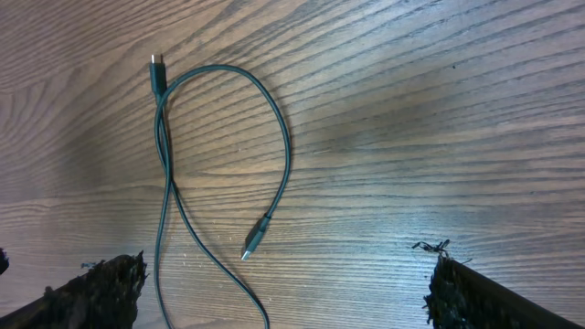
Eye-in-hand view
deeper of the spot at pixel (x=111, y=302) and the spot at pixel (x=521, y=26) = spot at pixel (x=521, y=26)
front-most of the spot at pixel (x=98, y=97), the spot at pixel (x=474, y=263) = spot at pixel (x=474, y=263)
the spot at pixel (x=98, y=97)–the spot at pixel (x=521, y=26) distance (centimeters) = 33.1
the spot at pixel (x=398, y=213) observed depth (centimeters) = 21.2
range to the spot at pixel (x=427, y=155) (centimeters) = 19.4
depth reading for the spot at pixel (x=291, y=129) (centimeters) = 22.1
Euclidean the spot at pixel (x=474, y=263)–the spot at pixel (x=398, y=213) (centimeters) = 6.1
estimated 3D distance, the spot at pixel (x=111, y=302) to the spot at pixel (x=427, y=155) (centimeters) = 18.5
